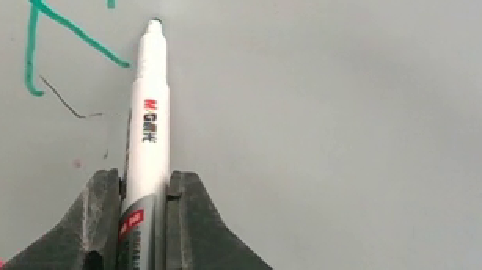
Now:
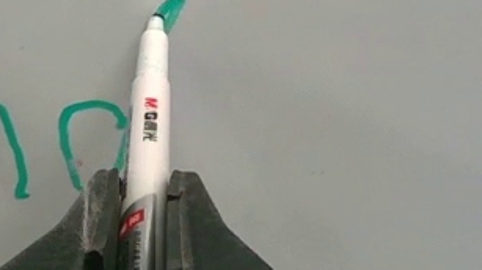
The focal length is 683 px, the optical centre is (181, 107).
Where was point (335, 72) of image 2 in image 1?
out of view
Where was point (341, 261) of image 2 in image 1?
out of view
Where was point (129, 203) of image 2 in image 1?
on the gripper
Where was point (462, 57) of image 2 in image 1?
out of view
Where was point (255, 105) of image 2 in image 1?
out of view
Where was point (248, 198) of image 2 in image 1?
out of view
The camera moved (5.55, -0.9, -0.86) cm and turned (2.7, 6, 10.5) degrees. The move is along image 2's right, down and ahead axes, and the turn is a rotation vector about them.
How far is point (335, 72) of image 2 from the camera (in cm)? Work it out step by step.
Same point in image 1: out of view, so can't triangulate
Depth ≈ 20.8 cm
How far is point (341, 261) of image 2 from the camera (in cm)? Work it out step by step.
Same point in image 1: out of view, so can't triangulate
Depth ≈ 24.6 cm
